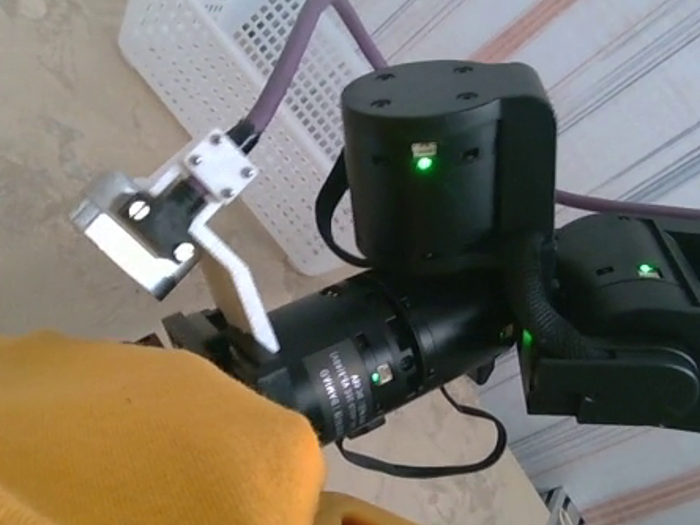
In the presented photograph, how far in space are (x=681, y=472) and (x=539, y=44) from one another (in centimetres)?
50.2

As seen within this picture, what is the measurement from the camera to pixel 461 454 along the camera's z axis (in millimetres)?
614

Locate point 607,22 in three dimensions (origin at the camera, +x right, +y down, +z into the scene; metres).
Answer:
(0.270, -0.251, 0.683)

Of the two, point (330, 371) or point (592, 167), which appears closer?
point (330, 371)

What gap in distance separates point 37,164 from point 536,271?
0.33 meters

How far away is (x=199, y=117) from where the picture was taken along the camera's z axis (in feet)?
1.74

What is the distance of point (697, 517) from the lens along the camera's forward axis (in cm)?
69.8

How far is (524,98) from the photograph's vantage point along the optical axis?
0.19 m

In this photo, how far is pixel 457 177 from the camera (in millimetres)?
204

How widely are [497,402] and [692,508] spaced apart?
0.24 metres

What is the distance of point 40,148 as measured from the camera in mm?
407

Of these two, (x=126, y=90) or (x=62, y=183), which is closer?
(x=62, y=183)

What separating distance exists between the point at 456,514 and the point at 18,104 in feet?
1.60

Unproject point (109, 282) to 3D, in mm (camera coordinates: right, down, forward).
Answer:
(-156, 13, 388)

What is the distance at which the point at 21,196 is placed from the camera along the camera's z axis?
1.222ft

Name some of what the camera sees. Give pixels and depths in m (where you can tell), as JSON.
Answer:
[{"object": "cloth", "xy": [38, 445]}, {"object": "basket", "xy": [219, 35], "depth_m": 0.468}]

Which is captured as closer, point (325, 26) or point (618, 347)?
point (618, 347)

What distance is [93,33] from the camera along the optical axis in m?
0.53
